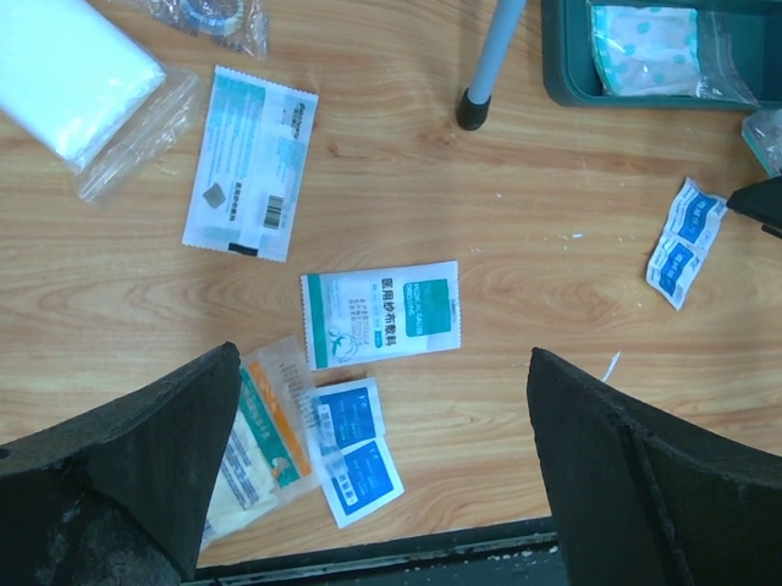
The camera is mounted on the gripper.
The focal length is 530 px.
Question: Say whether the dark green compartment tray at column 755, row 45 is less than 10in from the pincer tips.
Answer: no

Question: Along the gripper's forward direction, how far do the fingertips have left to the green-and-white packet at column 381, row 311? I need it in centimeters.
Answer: 12.6cm

